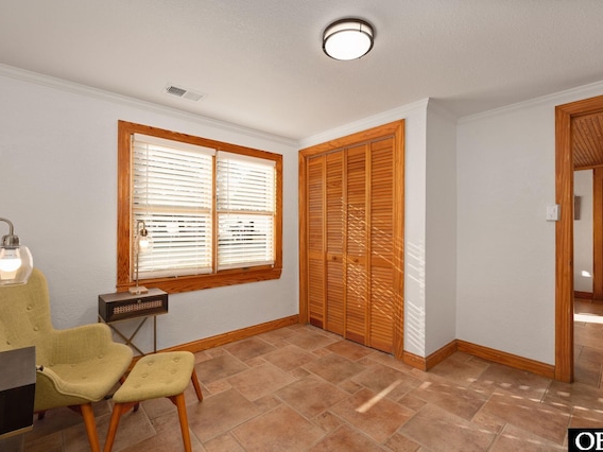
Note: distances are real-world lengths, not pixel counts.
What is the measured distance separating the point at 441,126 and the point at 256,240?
2483 millimetres

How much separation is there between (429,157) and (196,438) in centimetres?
297

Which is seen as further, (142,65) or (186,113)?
(186,113)

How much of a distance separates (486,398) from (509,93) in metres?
2.61

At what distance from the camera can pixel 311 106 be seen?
305 centimetres

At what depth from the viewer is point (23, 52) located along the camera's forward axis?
2190 mm

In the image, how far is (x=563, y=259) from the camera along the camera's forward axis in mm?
2653

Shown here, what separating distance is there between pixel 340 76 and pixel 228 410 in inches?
107

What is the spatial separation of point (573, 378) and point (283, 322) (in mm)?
3042

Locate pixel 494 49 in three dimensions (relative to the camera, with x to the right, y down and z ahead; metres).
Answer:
(1.30, -1.19, 2.03)

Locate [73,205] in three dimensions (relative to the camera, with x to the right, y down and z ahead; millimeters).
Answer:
(-1957, -179, 2673)

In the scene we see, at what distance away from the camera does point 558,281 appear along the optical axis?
267 centimetres

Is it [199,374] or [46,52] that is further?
[199,374]

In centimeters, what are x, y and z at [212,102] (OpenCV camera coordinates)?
(-86, -120, 298)

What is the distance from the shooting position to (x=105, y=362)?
85.7 inches

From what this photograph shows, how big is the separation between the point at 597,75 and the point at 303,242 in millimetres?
3276

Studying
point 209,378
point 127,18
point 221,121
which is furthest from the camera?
point 221,121

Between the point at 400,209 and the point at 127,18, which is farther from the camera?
the point at 400,209

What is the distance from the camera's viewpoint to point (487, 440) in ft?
6.33

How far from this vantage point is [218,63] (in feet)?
7.45

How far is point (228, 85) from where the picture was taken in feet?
8.60

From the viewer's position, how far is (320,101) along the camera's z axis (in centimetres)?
292

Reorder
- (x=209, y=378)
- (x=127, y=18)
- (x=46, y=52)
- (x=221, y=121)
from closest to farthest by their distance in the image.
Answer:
(x=127, y=18) < (x=46, y=52) < (x=209, y=378) < (x=221, y=121)
